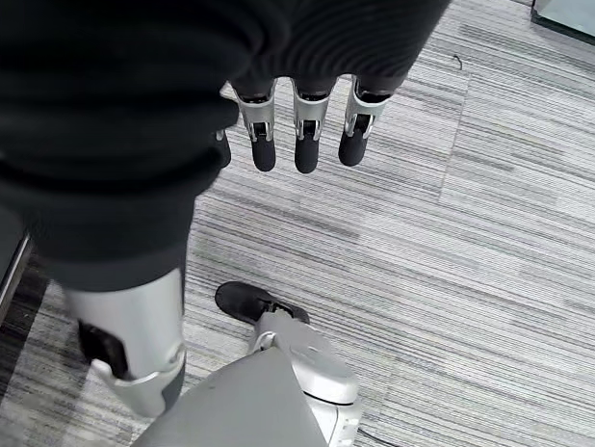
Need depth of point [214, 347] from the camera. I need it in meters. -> 0.544 m
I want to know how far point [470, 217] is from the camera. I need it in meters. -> 0.612 m
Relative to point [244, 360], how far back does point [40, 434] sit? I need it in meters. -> 0.328 m
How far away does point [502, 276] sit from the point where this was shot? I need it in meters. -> 0.591 m
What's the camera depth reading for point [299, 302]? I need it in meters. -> 0.571 m
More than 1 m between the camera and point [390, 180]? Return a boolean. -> false
